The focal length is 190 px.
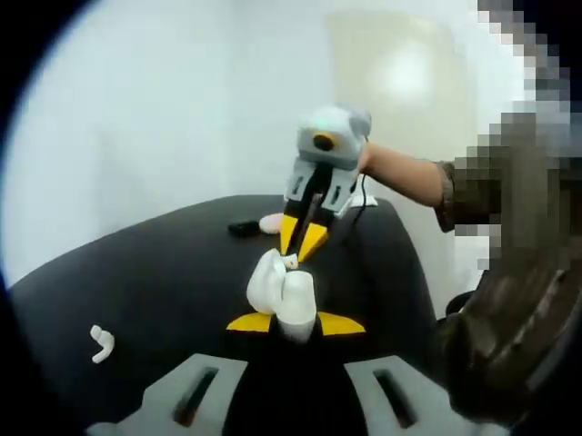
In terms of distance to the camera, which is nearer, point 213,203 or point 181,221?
point 181,221

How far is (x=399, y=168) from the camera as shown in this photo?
27.1cm

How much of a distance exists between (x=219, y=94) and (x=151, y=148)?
425 millimetres

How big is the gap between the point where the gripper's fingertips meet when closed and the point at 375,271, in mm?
109

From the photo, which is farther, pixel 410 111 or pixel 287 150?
pixel 287 150

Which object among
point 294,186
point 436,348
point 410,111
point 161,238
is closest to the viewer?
point 436,348

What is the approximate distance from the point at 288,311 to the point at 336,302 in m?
0.068

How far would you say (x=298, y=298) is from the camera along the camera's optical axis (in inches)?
4.08

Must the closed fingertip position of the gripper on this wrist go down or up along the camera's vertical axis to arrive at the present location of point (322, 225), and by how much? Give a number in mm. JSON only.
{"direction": "up", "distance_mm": 48}

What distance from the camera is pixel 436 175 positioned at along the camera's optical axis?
0.849 feet

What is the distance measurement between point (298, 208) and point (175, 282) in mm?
168

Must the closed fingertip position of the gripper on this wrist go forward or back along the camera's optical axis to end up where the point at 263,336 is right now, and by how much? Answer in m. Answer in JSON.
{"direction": "back", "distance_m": 0.048}

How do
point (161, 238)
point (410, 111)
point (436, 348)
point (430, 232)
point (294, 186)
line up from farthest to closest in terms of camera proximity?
point (430, 232) → point (410, 111) → point (161, 238) → point (294, 186) → point (436, 348)

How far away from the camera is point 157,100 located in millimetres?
429

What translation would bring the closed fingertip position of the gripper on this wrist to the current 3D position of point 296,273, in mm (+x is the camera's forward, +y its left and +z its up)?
(4, -2, 16)

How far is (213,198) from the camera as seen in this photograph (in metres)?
0.789

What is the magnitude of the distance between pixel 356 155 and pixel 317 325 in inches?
7.11

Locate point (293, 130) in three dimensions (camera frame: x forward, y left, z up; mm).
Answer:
(712, 14, 376)

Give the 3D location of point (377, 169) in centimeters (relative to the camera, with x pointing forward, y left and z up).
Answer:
(28.2, -13.1, 8.7)

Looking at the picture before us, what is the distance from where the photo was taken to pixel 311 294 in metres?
0.110

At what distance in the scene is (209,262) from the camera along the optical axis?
220 mm

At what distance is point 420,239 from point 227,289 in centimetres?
73.8

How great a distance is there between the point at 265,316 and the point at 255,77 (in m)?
0.926

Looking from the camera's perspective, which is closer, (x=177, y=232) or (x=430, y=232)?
(x=177, y=232)

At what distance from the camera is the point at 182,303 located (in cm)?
14.1

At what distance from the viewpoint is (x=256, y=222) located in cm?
32.7

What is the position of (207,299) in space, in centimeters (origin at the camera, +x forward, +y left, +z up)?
(15.1, 8.0, -6.8)
